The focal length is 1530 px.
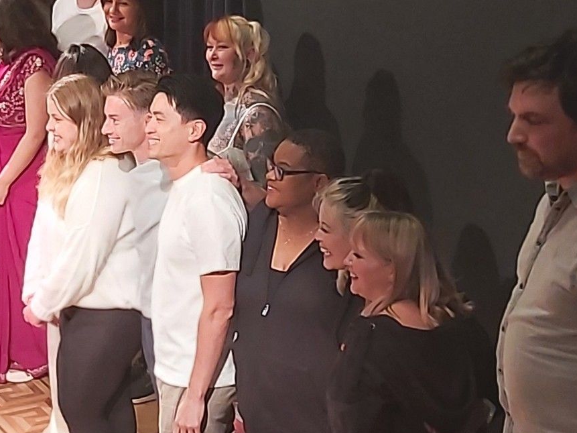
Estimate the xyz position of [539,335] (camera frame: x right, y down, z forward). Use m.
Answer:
(0.59, 0.28, 3.65)

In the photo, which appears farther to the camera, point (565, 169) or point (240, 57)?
point (240, 57)

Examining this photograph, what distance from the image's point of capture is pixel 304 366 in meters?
4.16

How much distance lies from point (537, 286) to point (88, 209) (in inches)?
63.5

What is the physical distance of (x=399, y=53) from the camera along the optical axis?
5686mm

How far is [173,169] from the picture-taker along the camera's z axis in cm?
432

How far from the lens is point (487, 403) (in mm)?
3823

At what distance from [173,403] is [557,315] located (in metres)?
1.25

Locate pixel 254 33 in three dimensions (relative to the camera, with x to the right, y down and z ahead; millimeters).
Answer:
(-122, -669, 5556)

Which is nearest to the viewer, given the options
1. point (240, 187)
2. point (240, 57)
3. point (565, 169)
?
point (565, 169)

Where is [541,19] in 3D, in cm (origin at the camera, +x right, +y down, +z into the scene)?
(83, -64, 500)

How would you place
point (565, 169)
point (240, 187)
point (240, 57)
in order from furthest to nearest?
1. point (240, 57)
2. point (240, 187)
3. point (565, 169)

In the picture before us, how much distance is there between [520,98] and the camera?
3.69 meters

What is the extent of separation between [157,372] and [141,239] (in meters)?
0.54

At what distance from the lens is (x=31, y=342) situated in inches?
254

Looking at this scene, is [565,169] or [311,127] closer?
[565,169]

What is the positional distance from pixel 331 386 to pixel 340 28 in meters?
2.49

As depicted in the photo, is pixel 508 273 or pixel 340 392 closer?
pixel 340 392

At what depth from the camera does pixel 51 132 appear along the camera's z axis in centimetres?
486

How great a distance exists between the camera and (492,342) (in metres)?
5.44

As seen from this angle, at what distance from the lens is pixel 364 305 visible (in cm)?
399

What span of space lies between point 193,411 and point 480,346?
0.87 metres

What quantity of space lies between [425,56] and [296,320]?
67.6 inches
